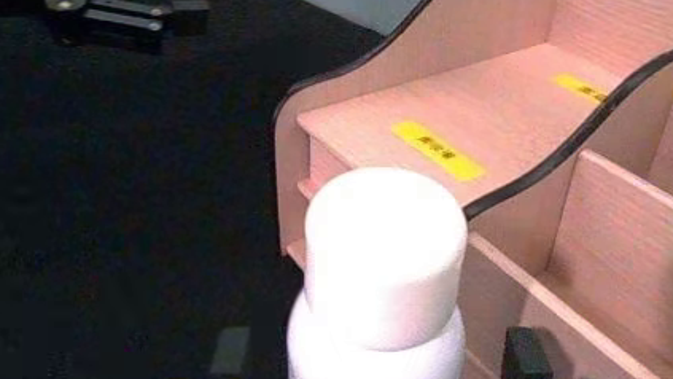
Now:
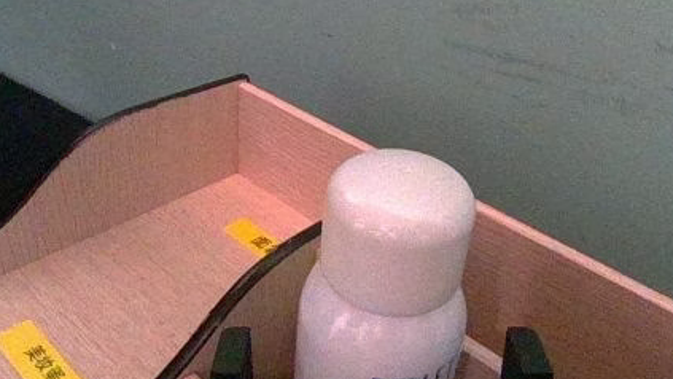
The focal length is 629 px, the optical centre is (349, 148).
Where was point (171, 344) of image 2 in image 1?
[534, 146]
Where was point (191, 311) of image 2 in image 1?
[543, 129]
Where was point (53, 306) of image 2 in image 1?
[427, 114]
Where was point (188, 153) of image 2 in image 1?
[516, 13]
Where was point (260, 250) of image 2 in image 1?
[587, 96]
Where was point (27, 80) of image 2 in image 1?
out of view
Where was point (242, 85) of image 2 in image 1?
out of view
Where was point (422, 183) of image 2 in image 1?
out of view
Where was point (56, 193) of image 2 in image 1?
[425, 27]
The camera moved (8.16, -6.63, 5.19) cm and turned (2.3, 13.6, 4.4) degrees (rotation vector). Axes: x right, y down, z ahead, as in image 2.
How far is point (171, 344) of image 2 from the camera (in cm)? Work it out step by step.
Match in image 1: (534, 146)
Lens distortion: small
Without the rotation = (534, 146) rotated by (-2.3, -13.6, -4.4) degrees = (380, 163)
Parallax in x = 380 - 171 = 209 px
Pixels from centre = 380 - 349 = 31 px
Depth = (focal length × move right - pixels from centre × move ahead) / parallax = (629 × 8.16 - 31 × 5.19) / 209 = (5132.64 - 160.89) / 209 = 4971.75 / 209 = 23.8 cm
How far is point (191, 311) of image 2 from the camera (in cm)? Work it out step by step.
Match in image 1: (543, 129)
Lens distortion: small
Without the rotation = (543, 129) rotated by (-2.3, -13.6, -4.4) degrees = (387, 146)
Parallax in x = 387 - 191 = 196 px
Pixels from centre = 387 - 349 = 38 px
Depth = (focal length × move right - pixels from centre × move ahead) / parallax = (629 × 8.16 - 38 × 5.19) / 196 = (5132.64 - 197.22) / 196 = 4935.42 / 196 = 25.2 cm
